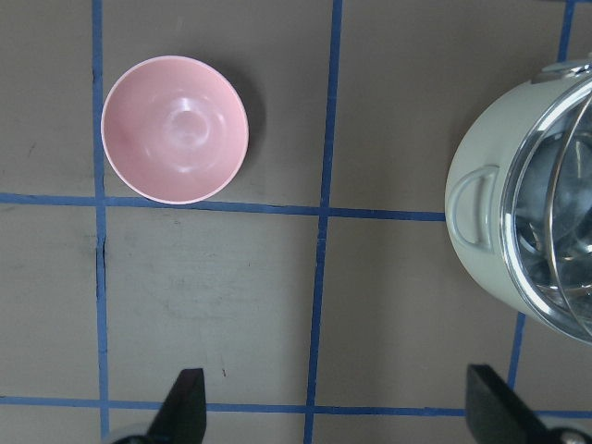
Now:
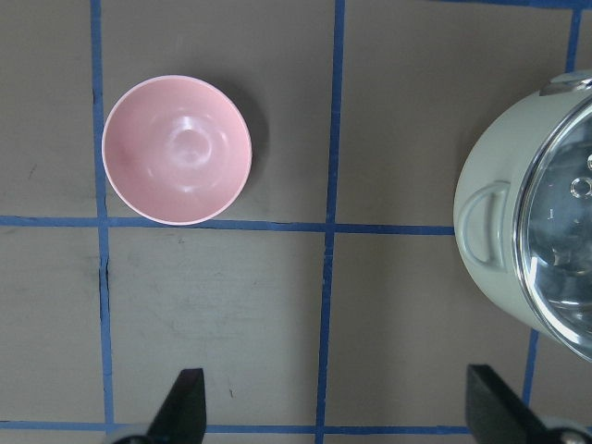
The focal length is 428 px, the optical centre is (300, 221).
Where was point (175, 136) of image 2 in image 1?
[173, 117]
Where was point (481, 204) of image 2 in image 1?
[471, 188]
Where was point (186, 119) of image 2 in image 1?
[184, 101]
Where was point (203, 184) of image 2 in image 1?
[200, 165]
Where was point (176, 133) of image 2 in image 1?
[174, 114]
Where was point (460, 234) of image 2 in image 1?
[449, 216]
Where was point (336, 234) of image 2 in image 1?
[329, 218]
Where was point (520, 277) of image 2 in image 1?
[506, 259]
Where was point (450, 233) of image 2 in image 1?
[442, 219]
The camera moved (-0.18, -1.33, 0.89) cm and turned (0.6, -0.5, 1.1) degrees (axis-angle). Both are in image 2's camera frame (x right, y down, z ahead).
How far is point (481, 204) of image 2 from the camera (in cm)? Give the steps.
In image 1: (471, 188)
Lens distortion: small
Without the rotation = (471, 188) rotated by (-0.6, 0.5, -1.1) degrees = (475, 189)
Shift in y = 189 − 204 = -15 px
Pixels from centre = 189 − 221 = -32 px
Depth = (focal length × move down − pixels from centre × move ahead) / shift = (428 × (-1.33) − (-32) × 0.89) / (-15) = (-569.24 − (-28.48)) / (-15) = -540.76 / (-15) = 36.1 cm
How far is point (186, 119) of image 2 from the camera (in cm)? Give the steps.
In image 1: (184, 101)
Lens distortion: small
Without the rotation = (184, 101) rotated by (-0.6, 0.5, -1.1) degrees = (186, 108)
Shift in y = 108 − 119 = -11 px
Pixels from centre = 108 − 221 = -113 px
Depth = (focal length × move down − pixels from centre × move ahead) / shift = (428 × (-1.33) − (-113) × 0.89) / (-11) = (-569.24 − (-100.57)) / (-11) = -468.67 / (-11) = 42.6 cm
